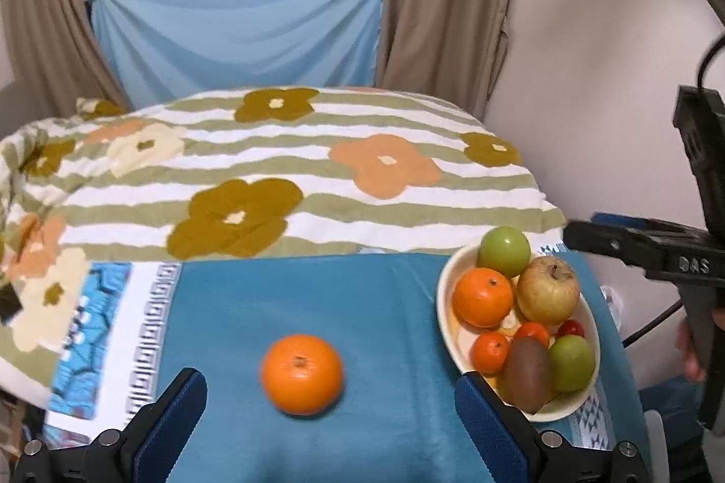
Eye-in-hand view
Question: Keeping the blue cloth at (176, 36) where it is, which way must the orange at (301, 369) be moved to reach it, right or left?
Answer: left

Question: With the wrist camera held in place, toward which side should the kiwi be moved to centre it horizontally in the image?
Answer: left

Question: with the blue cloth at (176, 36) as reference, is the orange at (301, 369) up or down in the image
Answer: down

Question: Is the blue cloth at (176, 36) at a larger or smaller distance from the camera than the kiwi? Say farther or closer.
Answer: farther

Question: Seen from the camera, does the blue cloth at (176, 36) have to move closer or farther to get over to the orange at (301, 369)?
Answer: closer

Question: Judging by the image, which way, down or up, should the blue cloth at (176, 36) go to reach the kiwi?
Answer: down

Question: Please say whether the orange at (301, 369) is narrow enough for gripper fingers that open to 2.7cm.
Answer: No.

